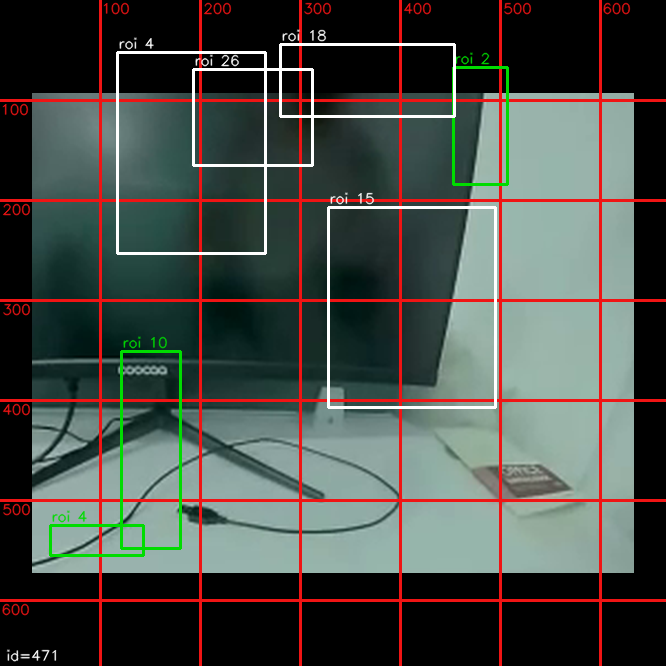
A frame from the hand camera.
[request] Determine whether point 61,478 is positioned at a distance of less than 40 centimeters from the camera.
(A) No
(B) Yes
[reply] (B)
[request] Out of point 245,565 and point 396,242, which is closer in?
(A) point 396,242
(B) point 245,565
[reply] (B)
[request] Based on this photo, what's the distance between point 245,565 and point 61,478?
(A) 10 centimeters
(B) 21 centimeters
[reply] (B)
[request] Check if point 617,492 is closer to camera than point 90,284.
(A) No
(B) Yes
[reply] (A)
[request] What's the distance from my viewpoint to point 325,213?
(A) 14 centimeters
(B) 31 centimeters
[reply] (B)
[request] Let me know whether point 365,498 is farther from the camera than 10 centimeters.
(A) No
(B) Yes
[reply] (B)
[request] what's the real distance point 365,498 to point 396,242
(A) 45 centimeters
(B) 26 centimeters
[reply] (B)
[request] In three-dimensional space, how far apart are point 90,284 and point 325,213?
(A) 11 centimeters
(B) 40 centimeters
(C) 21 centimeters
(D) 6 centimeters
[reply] (C)
